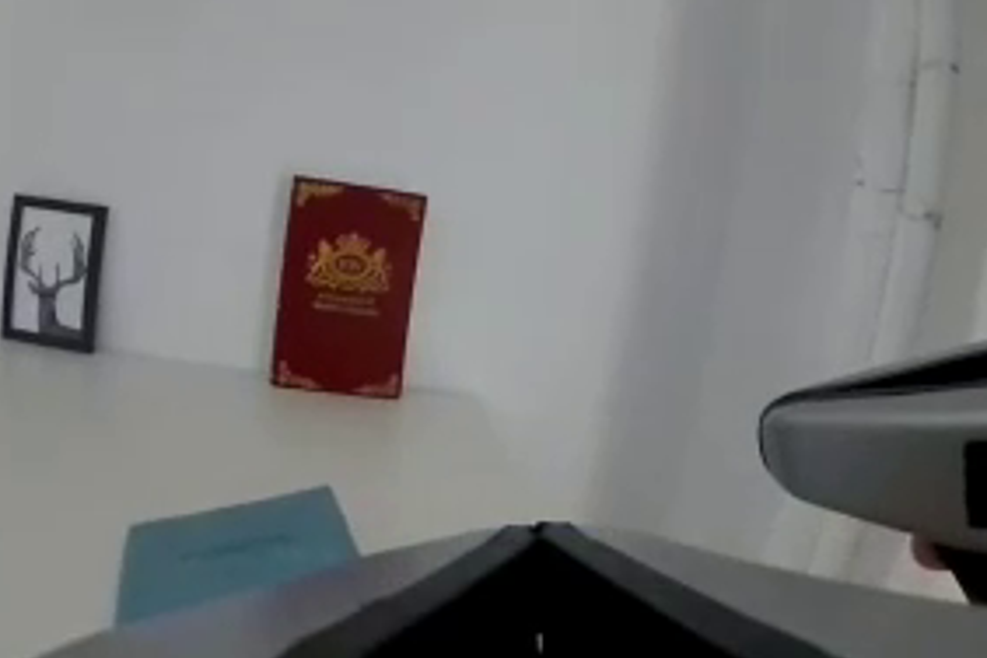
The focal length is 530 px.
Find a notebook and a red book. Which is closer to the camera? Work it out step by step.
Notebook: at (236, 551), depth ≈ 29.5 cm
Red book: at (348, 288), depth ≈ 65.0 cm
Compare the depths: 29.5 < 65.0
Closer: notebook
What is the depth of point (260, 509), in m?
0.345
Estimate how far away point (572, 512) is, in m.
0.788
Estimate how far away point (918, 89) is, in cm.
45.5
